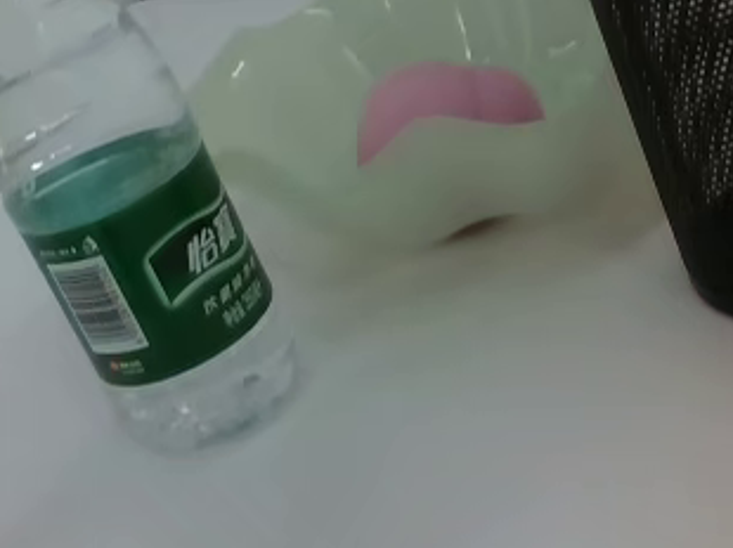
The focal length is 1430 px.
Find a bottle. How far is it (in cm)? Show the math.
Location: (83, 138)
Edges: (2, 201), (188, 108)
Apparent size = √((188 - 2)² + (201 - 108)²) = 208 px
Actual size ≈ 5.8 cm
Distance = focal length · actual size / apparent size = 1430 · 5.8 / 208 = 39.9 cm
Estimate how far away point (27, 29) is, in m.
0.39
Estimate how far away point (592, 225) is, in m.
0.45
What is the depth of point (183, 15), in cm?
90.5
